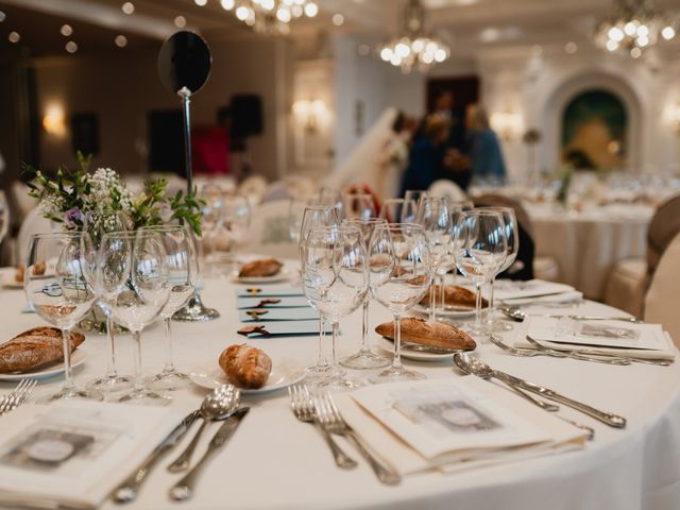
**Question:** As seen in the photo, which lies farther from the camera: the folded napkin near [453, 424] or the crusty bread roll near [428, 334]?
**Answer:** The crusty bread roll

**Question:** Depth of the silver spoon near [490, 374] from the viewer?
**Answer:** Roughly 1.25m

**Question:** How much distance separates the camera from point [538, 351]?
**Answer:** Roughly 1.38m

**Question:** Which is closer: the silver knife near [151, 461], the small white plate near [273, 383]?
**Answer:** The silver knife

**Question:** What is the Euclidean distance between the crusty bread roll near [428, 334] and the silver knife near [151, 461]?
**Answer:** Roughly 0.44m

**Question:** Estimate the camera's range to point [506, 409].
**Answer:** Roughly 1.12m

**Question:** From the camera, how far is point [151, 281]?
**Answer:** Roughly 1.19m

